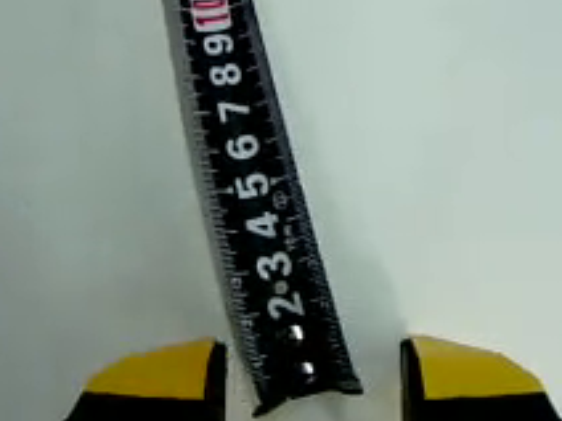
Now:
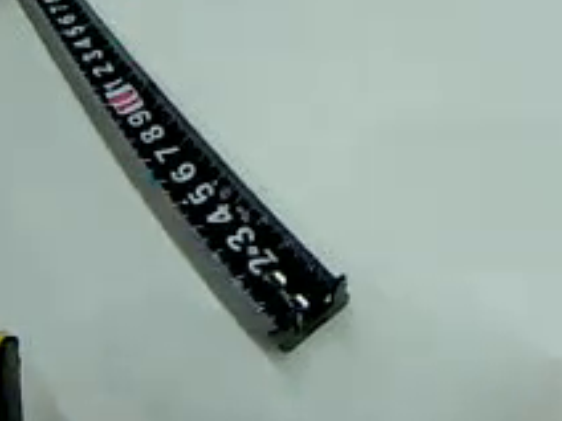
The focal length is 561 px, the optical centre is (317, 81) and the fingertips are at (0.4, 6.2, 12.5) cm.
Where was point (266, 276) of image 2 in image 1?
[282, 327]
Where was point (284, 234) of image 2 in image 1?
[322, 289]
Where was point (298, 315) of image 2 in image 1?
[295, 385]
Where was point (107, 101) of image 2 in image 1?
[187, 3]
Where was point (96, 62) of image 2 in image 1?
out of view
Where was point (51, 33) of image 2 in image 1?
out of view
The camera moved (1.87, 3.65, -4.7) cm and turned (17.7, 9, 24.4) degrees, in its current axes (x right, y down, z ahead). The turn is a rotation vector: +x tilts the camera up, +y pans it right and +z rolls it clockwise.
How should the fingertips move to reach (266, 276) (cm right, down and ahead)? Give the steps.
In image 1: (282, 327)
Lens distortion: large, but it mostly cancels out here
Corrected for the turn = (282, 327) rotated by (-17.7, -9, -24.4) degrees = (349, 584)
Parallax in y = 584 - 276 = 308 px
Pixels from centre = 584 - 81 = 503 px
Depth = (focal length * move down - pixels from centre * move ahead) / parallax = (561 * 3.65 - 503 * (-4.7)) / 308 = (2047.65 - (-2364.1)) / 308 = 4411.75 / 308 = 14.3 cm
Right of the camera ~ -1.4 cm
Down from the camera ~ 5.2 cm
From the fingertips = (right, down, depth) - fingertips = (-1.4, 5.2, 14.3) - (0.4, 6.2, 12.5) = (-1.8, -1.0, 1.8) cm
Between the fingers? no
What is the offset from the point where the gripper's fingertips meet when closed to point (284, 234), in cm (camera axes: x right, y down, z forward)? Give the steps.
In image 1: (322, 289)
Lens distortion: small
Corrected for the turn = (322, 289) rotated by (-17.7, -9, -24.4) degrees = (371, 507)
Parallax in y = 507 - 234 = 273 px
Pixels from centre = 507 - 81 = 426 px
Depth = (focal length * move down - pixels from centre * move ahead) / parallax = (561 * 3.65 - 426 * (-4.7)) / 273 = (2047.65 - (-2002.2)) / 273 = 4049.85 / 273 = 14.8 cm
Right of the camera = (x - centre x) * depth / focal length = (284 - 317) * 14.8 / 561 = -0.9 cm
Down from the camera = (y - centre y) * depth / focal length = (234 - 81) * 14.8 / 561 = 4.0 cm
From the fingertips = (right, down, depth) - fingertips = (-0.9, 4.0, 14.8) - (0.4, 6.2, 12.5) = (-1.3, -2.2, 2.3) cm
Between the fingers? no
